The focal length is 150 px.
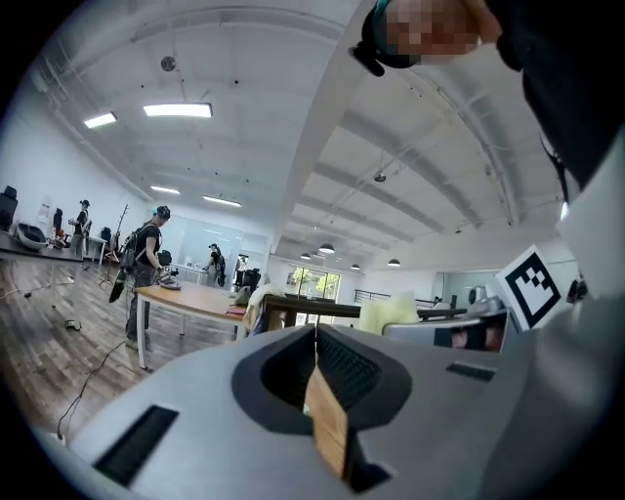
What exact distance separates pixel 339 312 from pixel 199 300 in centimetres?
118.8

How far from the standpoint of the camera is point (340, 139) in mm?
2267

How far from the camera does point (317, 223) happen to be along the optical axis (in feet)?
17.780

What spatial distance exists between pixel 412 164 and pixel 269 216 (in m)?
4.223

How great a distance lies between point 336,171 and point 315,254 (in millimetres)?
3376

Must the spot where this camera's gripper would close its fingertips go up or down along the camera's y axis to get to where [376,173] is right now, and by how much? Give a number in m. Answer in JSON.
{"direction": "up", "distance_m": 1.273}

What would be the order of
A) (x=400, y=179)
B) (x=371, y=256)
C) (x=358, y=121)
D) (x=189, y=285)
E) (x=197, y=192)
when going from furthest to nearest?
(x=371, y=256) > (x=197, y=192) > (x=400, y=179) > (x=358, y=121) > (x=189, y=285)

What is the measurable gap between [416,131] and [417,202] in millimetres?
2252

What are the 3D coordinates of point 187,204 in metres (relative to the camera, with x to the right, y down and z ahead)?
(-4.129, -1.541, 3.938)

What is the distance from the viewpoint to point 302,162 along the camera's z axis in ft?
3.926

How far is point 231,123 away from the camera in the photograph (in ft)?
6.688

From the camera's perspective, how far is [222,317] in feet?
3.080

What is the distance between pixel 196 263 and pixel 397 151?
5579 mm

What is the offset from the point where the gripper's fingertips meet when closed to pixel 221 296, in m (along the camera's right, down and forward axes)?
(-1.001, 0.448, 1.317)

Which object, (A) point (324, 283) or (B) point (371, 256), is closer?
(A) point (324, 283)

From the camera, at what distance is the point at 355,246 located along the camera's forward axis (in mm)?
6320

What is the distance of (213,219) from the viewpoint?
4.318m

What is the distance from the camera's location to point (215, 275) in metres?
3.584

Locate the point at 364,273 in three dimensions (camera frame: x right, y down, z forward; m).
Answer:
(2.351, 1.038, 6.303)

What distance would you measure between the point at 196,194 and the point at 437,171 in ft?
21.436

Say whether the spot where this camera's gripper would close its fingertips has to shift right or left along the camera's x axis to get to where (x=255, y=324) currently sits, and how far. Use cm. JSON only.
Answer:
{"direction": "left", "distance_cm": 35.1}

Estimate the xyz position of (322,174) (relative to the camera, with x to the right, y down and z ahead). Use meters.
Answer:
(0.243, -1.724, 3.091)

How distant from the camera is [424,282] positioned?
460.1 centimetres

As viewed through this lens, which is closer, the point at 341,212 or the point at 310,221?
the point at 341,212

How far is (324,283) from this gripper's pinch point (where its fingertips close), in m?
5.580

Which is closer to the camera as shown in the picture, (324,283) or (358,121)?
(358,121)

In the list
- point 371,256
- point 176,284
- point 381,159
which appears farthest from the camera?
point 371,256
